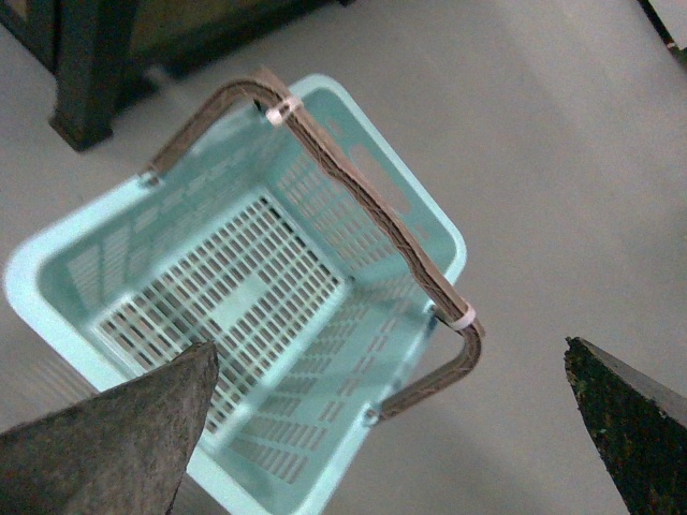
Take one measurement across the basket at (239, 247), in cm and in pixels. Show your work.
Actual size ≈ 27.9 cm
Edge pixels: (149, 167), (385, 419)
Size in the image = √((385 - 149)² + (419 - 167)²) = 345 px
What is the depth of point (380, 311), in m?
0.517
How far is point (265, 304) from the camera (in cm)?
56.3
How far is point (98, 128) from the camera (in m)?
0.444
